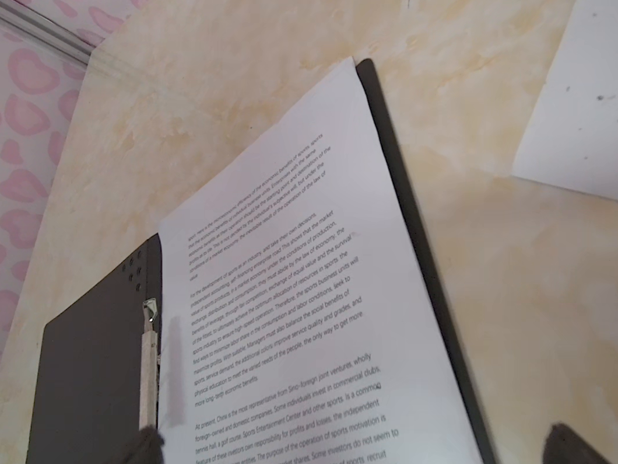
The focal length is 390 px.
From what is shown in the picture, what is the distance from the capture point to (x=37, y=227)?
721mm

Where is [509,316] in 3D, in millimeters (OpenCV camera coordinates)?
(79, 31, 147)

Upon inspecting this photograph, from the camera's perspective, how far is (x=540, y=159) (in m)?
0.151

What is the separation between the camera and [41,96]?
73.3 centimetres

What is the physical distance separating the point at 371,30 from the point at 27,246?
70.2 centimetres

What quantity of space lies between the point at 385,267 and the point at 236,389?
4.76 inches

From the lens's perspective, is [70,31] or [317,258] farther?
[70,31]

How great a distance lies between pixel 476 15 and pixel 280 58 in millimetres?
158

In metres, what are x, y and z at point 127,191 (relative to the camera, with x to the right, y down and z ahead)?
(-0.191, -0.041, 0.443)

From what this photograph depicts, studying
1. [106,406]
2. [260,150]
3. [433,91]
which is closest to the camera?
[433,91]

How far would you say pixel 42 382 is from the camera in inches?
18.32

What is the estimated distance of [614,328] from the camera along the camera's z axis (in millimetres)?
123

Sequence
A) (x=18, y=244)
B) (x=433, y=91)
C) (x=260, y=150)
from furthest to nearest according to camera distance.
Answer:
(x=18, y=244) > (x=260, y=150) > (x=433, y=91)

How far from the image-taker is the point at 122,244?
1.376ft

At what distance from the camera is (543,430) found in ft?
0.429

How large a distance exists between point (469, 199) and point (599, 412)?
0.289 ft

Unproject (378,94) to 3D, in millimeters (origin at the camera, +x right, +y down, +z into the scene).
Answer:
(41, -74, 222)

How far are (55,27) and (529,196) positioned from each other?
839 mm

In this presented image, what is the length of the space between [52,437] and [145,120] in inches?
12.38

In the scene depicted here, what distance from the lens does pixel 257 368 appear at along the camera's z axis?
23.7 cm

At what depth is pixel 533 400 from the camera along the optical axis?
135 mm

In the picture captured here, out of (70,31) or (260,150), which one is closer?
(260,150)

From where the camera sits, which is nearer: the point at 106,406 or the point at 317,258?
the point at 317,258
